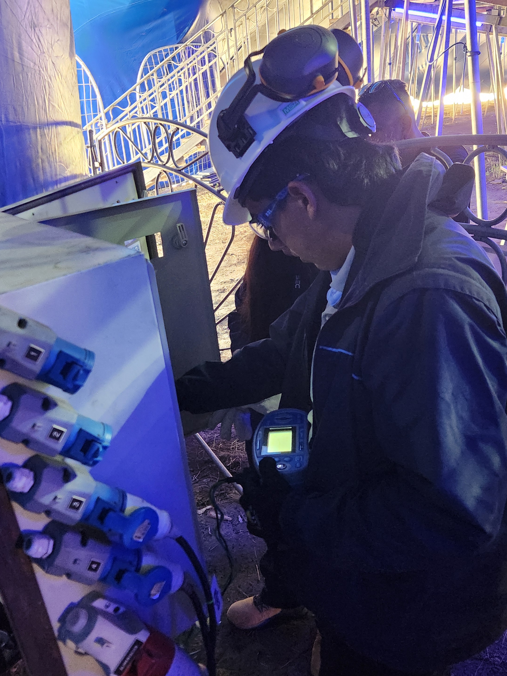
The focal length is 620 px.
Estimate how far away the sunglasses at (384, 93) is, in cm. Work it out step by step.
Edges: (359, 95), (409, 94)
Physical size ≈ 13.9 cm
Apparent size = √((409 − 359)² + (95 − 94)²) = 50 px
Distance = focal length × physical size ÷ apparent size = 620 × 13.9 ÷ 50 = 172.4 cm
